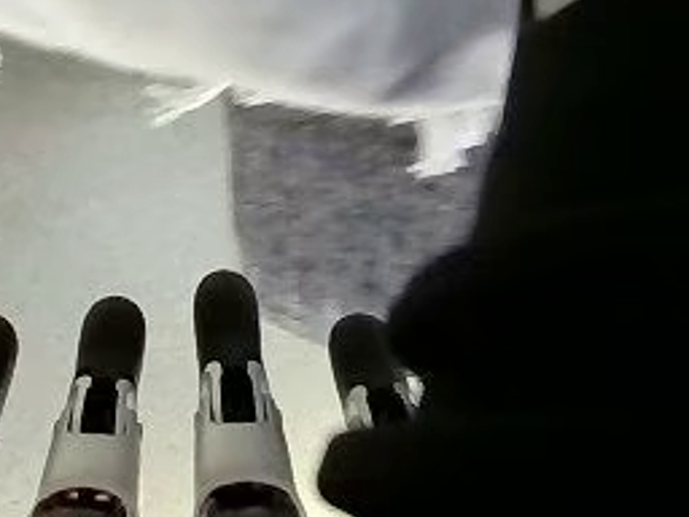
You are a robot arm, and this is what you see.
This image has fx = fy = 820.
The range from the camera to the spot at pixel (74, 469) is 11 centimetres.
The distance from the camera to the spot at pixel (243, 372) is 13 centimetres.
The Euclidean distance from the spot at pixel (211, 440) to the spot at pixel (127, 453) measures 1 centimetre.
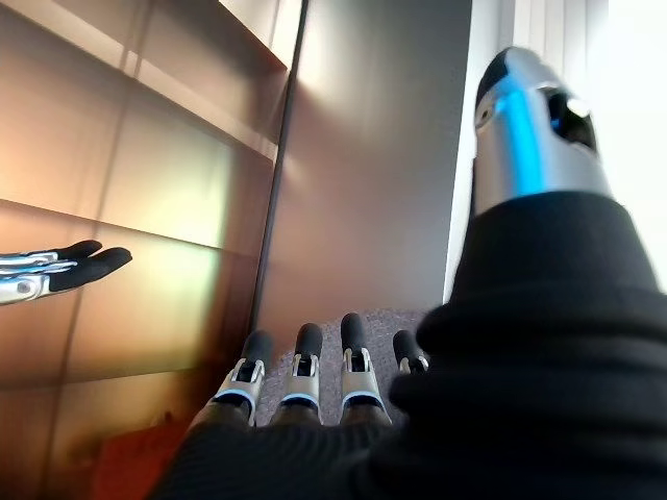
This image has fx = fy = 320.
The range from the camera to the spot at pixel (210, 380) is 115 centimetres.
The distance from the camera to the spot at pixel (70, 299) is 83 centimetres.
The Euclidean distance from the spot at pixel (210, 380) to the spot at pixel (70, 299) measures 53 centimetres.
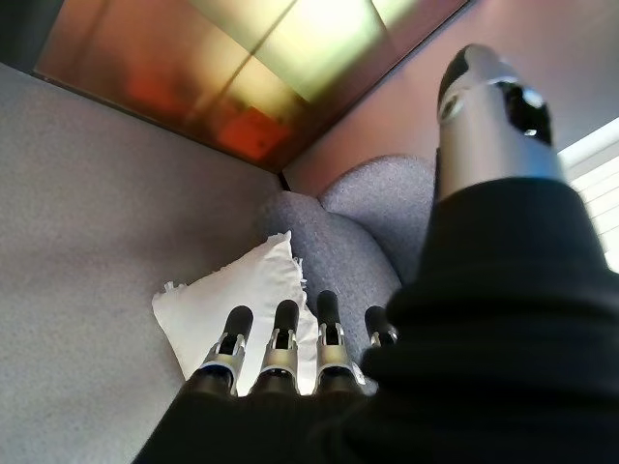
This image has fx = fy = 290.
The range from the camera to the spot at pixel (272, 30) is 105 centimetres.
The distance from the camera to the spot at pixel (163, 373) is 71 centimetres.
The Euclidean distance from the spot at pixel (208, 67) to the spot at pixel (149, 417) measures 109 centimetres.
